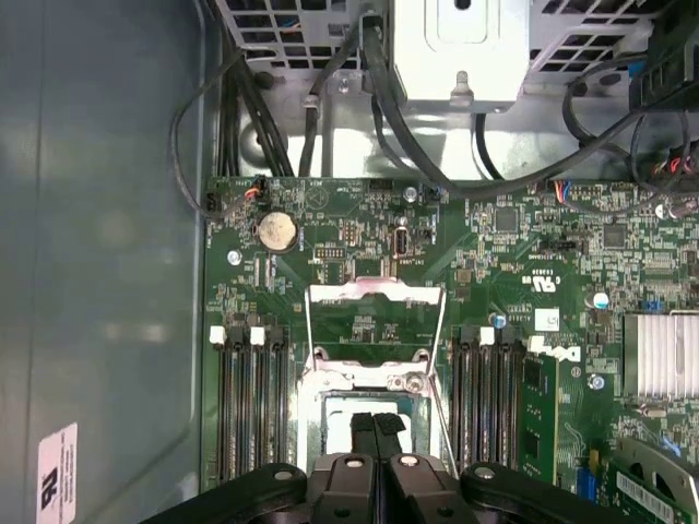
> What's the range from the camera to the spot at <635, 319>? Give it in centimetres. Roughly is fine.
I'd say 22 centimetres.
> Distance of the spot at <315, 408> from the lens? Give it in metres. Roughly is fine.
That's 0.23 metres.
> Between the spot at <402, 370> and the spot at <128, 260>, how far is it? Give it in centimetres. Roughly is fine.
It's about 14 centimetres.
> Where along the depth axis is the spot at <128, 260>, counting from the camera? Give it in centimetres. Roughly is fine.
It's roughly 16 centimetres from the lens.
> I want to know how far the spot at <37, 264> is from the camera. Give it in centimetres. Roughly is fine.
Roughly 11 centimetres from the viewpoint.
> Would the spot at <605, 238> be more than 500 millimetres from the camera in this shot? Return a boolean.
False
